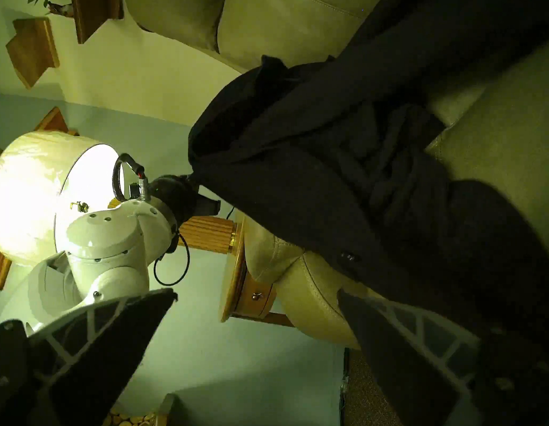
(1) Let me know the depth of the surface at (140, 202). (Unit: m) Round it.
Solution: 0.29 meters
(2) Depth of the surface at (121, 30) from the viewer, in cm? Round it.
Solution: 103 centimeters
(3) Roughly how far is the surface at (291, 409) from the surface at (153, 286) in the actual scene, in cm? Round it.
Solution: 79 centimeters
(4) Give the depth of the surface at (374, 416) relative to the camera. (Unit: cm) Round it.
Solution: 85 centimeters
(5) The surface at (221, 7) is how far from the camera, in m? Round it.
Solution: 0.54 meters
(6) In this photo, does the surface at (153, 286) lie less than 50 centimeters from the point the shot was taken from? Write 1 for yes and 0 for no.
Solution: 0
